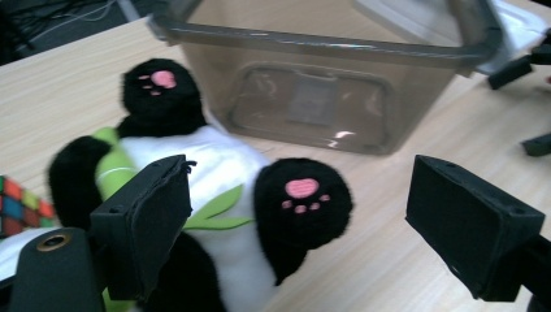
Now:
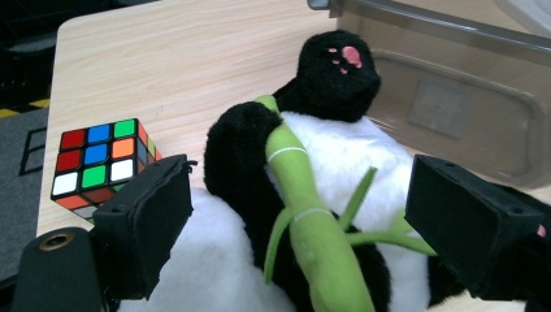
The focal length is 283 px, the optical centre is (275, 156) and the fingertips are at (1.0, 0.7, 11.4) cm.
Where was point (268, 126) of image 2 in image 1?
[95, 155]
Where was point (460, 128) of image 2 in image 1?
[330, 116]
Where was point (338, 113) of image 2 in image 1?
[170, 129]
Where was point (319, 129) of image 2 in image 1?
[155, 146]
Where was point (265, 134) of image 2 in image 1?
[93, 162]
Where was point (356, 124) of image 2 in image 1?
[194, 134]
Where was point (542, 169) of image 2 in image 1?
[397, 135]
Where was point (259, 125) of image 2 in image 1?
[87, 156]
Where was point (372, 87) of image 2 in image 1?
[187, 101]
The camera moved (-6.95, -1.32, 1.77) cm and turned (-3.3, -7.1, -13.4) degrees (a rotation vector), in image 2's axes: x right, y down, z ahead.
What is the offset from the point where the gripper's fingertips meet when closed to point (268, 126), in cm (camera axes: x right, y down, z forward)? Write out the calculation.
In image 1: (95, 155)
Lens distortion: small
With the camera's turn undone = (95, 155) rotated by (3.3, 7.1, 13.4) degrees = (146, 104)
Parallax in x = 146 − 268 = -122 px
Pixels from centre = 146 − 275 = -129 px
Depth = (focal length × move right − pixels from centre × move ahead) ÷ parallax = (283 × (-6.95) − (-129) × 1.77) ÷ (-122) = (-1966.85 − (-228.33)) ÷ (-122) = -1738.52 ÷ (-122) = 14.3 cm
Right of the camera = (x − centre x) × depth ÷ focal length = (268 − 275) × 14.3 ÷ 283 = -0.4 cm
Down from the camera = (y − centre y) × depth ÷ focal length = (126 − 156) × 14.3 ÷ 283 = -1.5 cm
Offset = (right, down, depth) − fingertips = (-0.4, -1.5, 14.3) − (1.0, 0.7, 11.4) = (-1.4, -2.2, 2.9) cm
Would the fingertips close on that exact spot? no
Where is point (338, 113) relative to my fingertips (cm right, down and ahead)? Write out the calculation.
In image 1: (170, 129)
Lens distortion: small
With the camera's turn undone = (170, 129) rotated by (3.3, 7.1, 13.4) degrees = (218, 95)
Parallax in x = 218 − 338 = -120 px
Pixels from centre = 218 − 275 = -57 px
Depth = (focal length × move right − pixels from centre × move ahead) ÷ parallax = (283 × (-6.95) − (-57) × 1.77) ÷ (-120) = (-1966.85 − (-100.89)) ÷ (-120) = -1865.96 ÷ (-120) = 15.5 cm
Right of the camera = (x − centre x) × depth ÷ focal length = (338 − 275) × 15.5 ÷ 283 = 3.5 cm
Down from the camera = (y − centre y) × depth ÷ focal length = (113 − 156) × 15.5 ÷ 283 = -2.4 cm
Offset = (right, down, depth) − fingertips = (3.5, -2.4, 15.5) − (1.0, 0.7, 11.4) = (2.5, -3.1, 4.1) cm
Would the fingertips close on that exact spot? no
